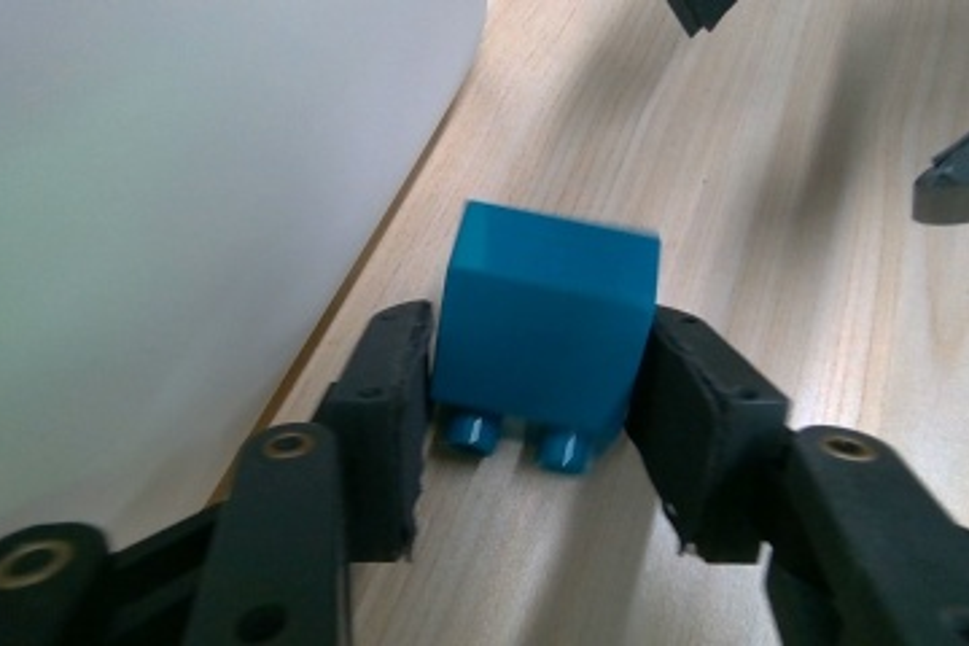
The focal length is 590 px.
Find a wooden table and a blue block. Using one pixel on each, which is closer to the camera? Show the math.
Wooden table: pixel (722, 162), depth ≈ 13.8 cm
Blue block: pixel (547, 324), depth ≈ 8.3 cm
Compare the depths: 8.3 < 13.8
Closer to the camera: blue block
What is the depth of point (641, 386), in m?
0.091
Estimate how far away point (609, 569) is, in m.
0.100
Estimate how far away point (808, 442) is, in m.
0.065
